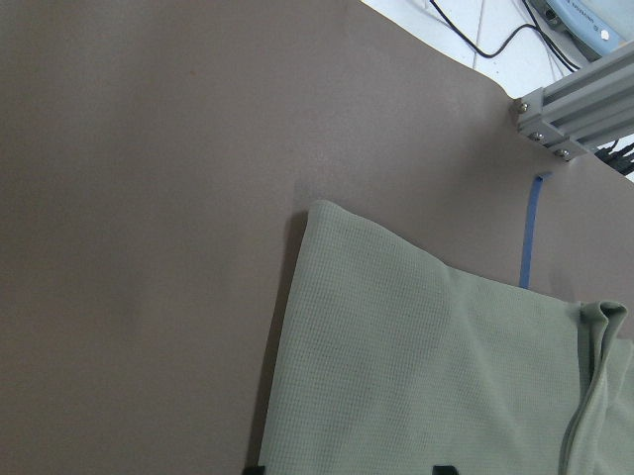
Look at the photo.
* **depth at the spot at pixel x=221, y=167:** 257 millimeters
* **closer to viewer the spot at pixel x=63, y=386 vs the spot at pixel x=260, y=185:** the spot at pixel x=63, y=386
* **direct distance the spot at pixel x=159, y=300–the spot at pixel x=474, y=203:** 234 millimeters
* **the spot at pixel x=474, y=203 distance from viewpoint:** 345 millimeters
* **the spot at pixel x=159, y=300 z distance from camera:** 229 millimeters
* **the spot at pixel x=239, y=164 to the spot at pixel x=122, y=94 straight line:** 70 millimeters
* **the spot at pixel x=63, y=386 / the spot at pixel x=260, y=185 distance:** 140 millimeters
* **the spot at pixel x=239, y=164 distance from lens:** 262 millimeters
